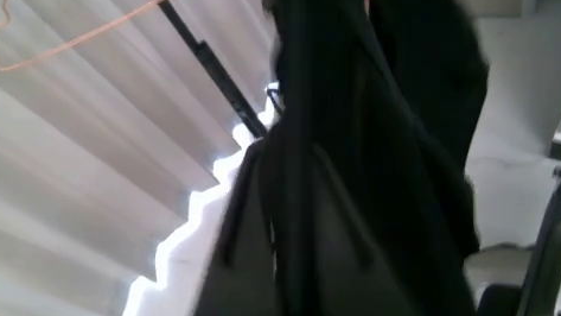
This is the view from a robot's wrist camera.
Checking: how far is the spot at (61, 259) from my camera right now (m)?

1.156 m.

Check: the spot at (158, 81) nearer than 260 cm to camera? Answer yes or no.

Yes.

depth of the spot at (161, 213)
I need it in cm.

141.4 cm.

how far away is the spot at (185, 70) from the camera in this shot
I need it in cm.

135.3 cm.

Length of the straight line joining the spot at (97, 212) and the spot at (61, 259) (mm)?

183 mm.

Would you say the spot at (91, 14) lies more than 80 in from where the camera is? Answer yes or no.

No.

